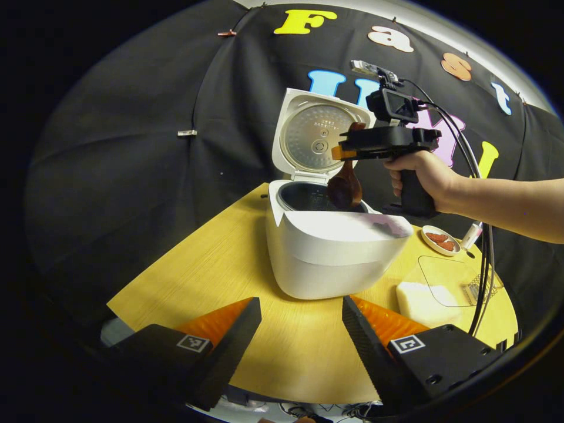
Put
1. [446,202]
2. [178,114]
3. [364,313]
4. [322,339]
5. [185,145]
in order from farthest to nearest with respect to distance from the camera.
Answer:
1. [185,145]
2. [178,114]
3. [322,339]
4. [446,202]
5. [364,313]

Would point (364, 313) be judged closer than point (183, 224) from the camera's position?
Yes

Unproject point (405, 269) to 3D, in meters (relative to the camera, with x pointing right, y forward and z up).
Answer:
(0.349, 0.428, -0.190)

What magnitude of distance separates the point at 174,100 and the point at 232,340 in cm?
88.4

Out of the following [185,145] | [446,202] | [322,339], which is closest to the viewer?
[446,202]

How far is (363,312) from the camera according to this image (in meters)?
0.106

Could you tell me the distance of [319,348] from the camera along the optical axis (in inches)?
8.93

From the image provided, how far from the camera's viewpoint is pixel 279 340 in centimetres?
24.0

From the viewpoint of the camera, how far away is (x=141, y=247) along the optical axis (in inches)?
26.17

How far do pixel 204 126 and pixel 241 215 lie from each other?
54.0 cm

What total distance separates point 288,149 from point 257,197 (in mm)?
337

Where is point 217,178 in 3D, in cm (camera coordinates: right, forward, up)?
(-32.1, 87.6, 18.2)

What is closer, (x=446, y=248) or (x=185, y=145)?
(x=446, y=248)

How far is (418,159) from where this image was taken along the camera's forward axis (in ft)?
0.571

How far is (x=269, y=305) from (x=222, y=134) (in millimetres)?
797

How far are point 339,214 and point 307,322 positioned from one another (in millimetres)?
226

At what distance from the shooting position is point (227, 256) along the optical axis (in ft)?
1.362

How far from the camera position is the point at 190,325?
0.297 ft

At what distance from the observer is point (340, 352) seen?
8.54 inches

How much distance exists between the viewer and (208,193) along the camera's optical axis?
0.898 meters

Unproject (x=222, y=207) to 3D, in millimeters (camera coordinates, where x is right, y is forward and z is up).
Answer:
(-312, 948, 27)

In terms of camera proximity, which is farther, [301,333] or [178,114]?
[178,114]

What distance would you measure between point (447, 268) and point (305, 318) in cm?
55.0
